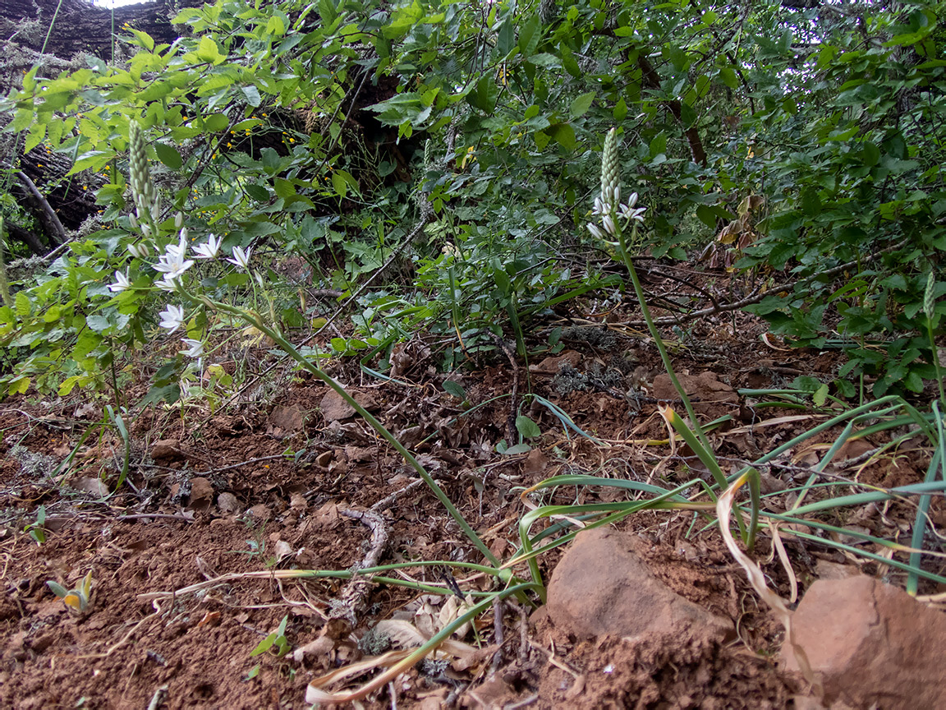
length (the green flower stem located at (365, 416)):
36.3 cm
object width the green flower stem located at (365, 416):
0.6 cm
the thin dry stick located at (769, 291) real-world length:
52.4 cm
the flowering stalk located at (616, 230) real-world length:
32.6 cm
